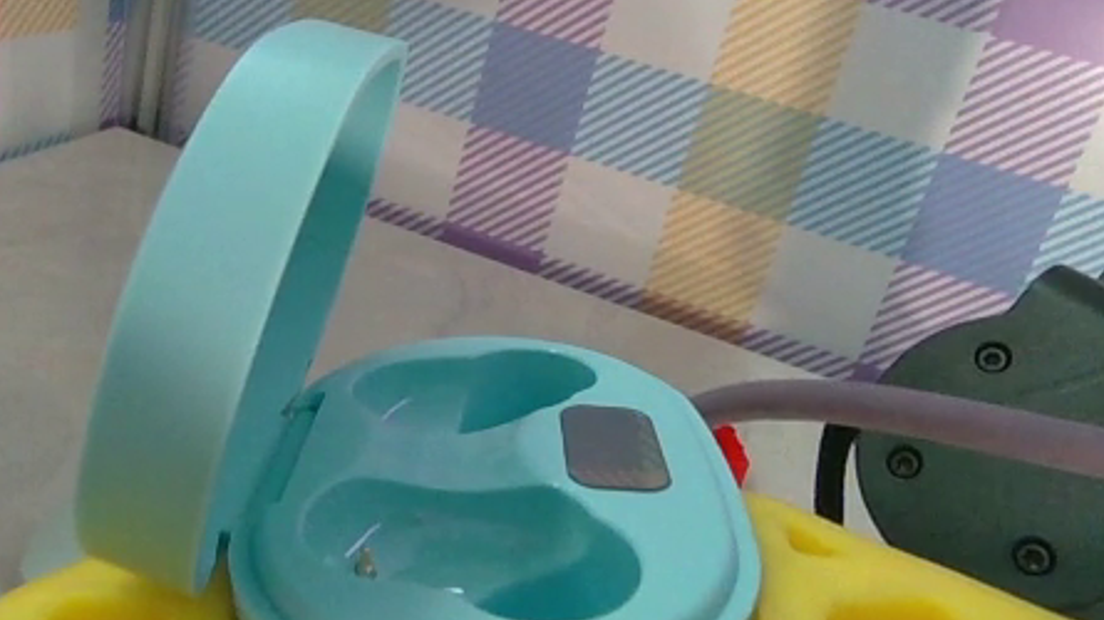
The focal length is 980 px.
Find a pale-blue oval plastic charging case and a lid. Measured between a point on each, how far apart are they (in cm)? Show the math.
Pale-blue oval plastic charging case: pixel (485, 539), depth ≈ 7.5 cm
Lid: pixel (241, 259), depth ≈ 5.9 cm
Difference across the image ≈ 2.7 cm
Depth difference = 7.5 - 5.9 = 1.6 cm
Distance = √(difference across the image² + depth difference²) = √(2.7² + 1.6²) = 3.1 cm
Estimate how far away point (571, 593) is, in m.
0.071
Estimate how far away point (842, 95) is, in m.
0.720
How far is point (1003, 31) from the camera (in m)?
0.678
